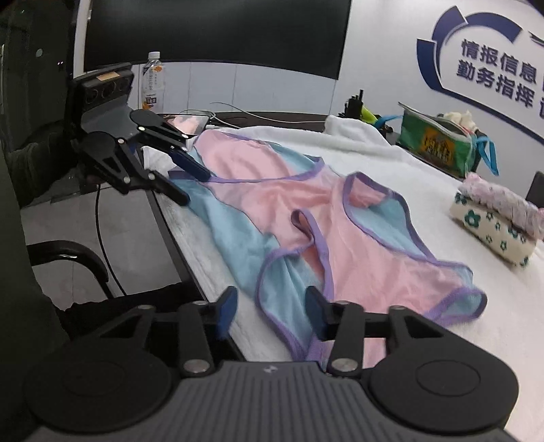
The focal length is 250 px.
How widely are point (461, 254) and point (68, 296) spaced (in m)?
1.428

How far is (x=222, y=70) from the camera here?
1703 millimetres

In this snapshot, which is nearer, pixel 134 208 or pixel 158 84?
pixel 158 84

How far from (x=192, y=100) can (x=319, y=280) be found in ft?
6.497

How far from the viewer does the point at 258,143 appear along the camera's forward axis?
48.9 centimetres

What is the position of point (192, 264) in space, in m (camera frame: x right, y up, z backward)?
(-0.069, -0.029, -0.211)

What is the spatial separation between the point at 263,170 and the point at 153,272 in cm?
99.1

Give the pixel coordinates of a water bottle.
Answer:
(153, 81)

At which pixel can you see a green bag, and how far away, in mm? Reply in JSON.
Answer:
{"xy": [438, 143], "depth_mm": 617}

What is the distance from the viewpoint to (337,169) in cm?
44.0

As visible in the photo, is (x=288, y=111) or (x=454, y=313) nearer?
(x=454, y=313)

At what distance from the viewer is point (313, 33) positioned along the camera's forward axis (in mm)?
1862

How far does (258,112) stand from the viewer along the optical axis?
0.822m

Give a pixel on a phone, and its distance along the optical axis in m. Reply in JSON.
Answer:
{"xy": [187, 123], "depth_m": 0.515}

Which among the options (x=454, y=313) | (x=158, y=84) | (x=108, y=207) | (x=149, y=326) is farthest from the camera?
(x=108, y=207)

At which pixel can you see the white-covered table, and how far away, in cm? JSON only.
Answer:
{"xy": [476, 322], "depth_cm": 17.9}

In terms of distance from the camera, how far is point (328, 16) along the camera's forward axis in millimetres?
1801

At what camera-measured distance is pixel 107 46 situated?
1117 millimetres

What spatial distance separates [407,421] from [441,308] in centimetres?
19.6

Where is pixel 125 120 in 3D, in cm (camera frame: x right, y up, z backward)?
(-18.0, 13.5, -25.1)

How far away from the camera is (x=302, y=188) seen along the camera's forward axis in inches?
12.82
